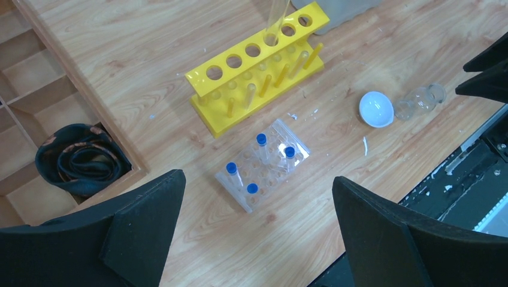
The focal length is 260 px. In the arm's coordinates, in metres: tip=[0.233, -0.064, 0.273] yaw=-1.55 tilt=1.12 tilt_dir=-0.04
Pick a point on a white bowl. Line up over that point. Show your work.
White bowl: at (376, 107)
Going straight down, the gripper lands at: (239, 196)
Offset right in the picture ~ 0.233 m
Offset up in the picture ~ 0.161 m
Picture right, in the arm's axes = (cos(yaw), sin(yaw)) = (cos(-1.55), sin(-1.55)) = (0.021, -1.000)
Picture up, in the arm's axes = (-sin(yaw), cos(yaw)) = (1.000, 0.021)
Move = offset right * picture right + offset up * picture up = 0.233 * (0.021, -1.000) + 0.161 * (1.000, 0.021) = (0.166, -0.230) m
Goal = tip + move = (0.233, -0.064) + (0.166, -0.230) = (0.399, -0.294) m
Length of the move = sqrt(0.166**2 + (-0.230)**2) = 0.284 m
Lined up to begin with (within 0.02 m)? 0.284 >= 0.02, so no
